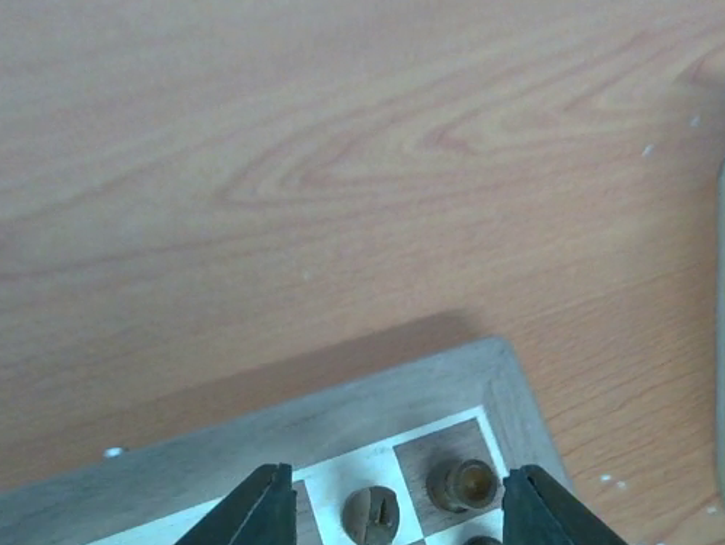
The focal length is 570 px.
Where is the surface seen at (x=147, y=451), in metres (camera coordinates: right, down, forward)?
(-0.068, 0.056, 0.180)

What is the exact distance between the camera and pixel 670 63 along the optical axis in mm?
294

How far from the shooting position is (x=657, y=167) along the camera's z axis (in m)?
0.268

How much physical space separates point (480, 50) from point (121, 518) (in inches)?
9.98

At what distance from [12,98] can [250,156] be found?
0.339ft

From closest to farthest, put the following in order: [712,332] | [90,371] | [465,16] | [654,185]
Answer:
[90,371]
[712,332]
[654,185]
[465,16]

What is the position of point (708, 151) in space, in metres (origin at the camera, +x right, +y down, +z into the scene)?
(0.172, -0.060, 0.275)

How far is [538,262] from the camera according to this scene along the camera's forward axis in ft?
0.799

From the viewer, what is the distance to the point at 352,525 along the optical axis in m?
0.161

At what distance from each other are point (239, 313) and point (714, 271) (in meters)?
0.211

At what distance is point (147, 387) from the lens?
0.211 metres

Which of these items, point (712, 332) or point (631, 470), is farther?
point (712, 332)

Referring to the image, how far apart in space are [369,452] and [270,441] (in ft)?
0.106

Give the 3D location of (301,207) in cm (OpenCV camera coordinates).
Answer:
(-2.5, -2.7, 24.3)

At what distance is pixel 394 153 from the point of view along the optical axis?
0.257 meters

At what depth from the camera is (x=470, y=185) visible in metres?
0.255

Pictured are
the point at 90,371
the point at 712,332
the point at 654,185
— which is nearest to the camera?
the point at 90,371

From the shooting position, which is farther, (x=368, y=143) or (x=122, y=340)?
(x=368, y=143)

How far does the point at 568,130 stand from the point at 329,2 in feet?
0.438

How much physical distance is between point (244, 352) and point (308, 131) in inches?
4.06

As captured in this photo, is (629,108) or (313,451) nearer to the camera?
(313,451)

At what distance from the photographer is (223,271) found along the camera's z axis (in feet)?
0.755

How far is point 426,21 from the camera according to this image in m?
0.288
